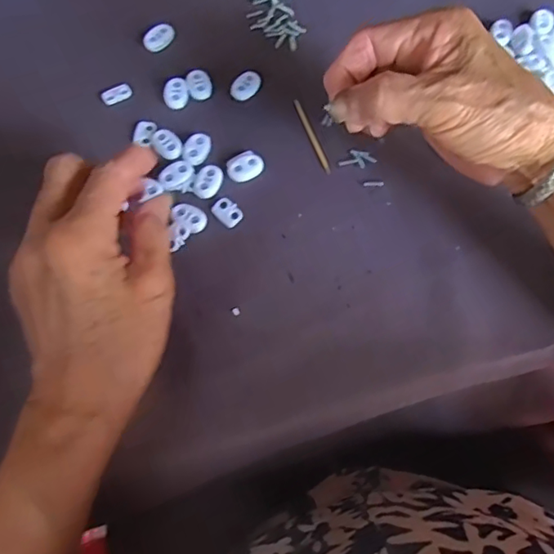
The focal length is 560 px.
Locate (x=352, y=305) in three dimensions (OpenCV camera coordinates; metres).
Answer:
(0.043, 0.016, 0.321)

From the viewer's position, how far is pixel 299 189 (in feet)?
1.15

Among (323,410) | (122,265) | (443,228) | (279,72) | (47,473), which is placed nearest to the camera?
(47,473)

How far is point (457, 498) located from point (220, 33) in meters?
0.34

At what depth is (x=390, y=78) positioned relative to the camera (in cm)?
26.5

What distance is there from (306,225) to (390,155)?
2.91 inches

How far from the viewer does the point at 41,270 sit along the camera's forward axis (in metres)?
0.25

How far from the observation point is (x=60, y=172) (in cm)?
26.8

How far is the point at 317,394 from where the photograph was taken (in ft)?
1.00

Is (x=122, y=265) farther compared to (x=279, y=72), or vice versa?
(x=279, y=72)

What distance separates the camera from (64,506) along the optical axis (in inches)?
9.05

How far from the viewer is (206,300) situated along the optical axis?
0.32 m

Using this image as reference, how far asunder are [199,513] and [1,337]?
0.15 metres

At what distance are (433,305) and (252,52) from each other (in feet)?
0.71

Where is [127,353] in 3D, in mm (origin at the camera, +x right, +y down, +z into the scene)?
(-66, 34, 248)

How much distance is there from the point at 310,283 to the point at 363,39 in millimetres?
134

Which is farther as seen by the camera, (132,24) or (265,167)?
(132,24)

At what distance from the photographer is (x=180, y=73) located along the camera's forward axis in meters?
0.38

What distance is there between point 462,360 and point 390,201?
0.348 ft

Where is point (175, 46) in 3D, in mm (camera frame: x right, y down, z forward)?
(-71, -162, 391)

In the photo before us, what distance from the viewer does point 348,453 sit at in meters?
0.37

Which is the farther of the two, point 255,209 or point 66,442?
point 255,209

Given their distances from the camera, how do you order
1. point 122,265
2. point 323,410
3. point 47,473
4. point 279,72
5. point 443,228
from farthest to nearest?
point 279,72 > point 443,228 > point 323,410 > point 122,265 > point 47,473
